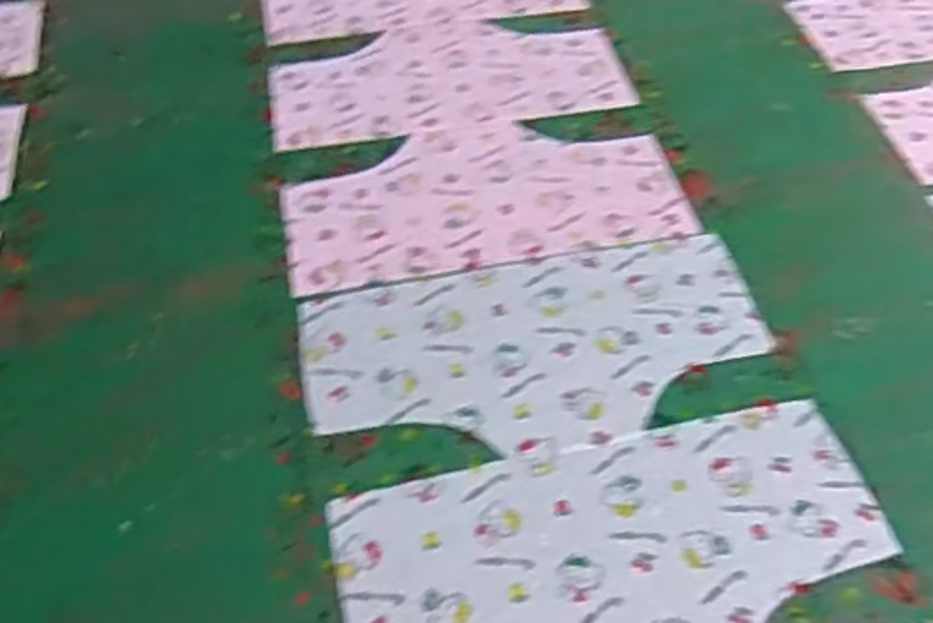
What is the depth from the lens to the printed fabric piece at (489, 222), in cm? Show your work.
Edge pixels: (283, 229), (669, 167)
True span across the view ≈ 32.0 cm
Apparent span = √((669 - 283)² + (229 - 167)²) = 391 px
Focal length ≈ 1000 px
Depth = focal length × true span / apparent span = 1000 × 32.0 / 391 = 81.8 cm
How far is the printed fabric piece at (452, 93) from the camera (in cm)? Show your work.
Edge pixels: (269, 100), (617, 54)
True span across the view ≈ 32.7 cm
Apparent span = √((617 - 269)² + (100 - 54)²) = 351 px
Depth = focal length × true span / apparent span = 1000 × 32.7 / 351 = 93.2 cm
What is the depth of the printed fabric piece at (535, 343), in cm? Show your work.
Edge pixels: (305, 403), (766, 325)
True span across the view ≈ 32.9 cm
Apparent span = √((766 - 305)² + (403 - 325)²) = 468 px
Depth = focal length × true span / apparent span = 1000 × 32.9 / 468 = 70.3 cm
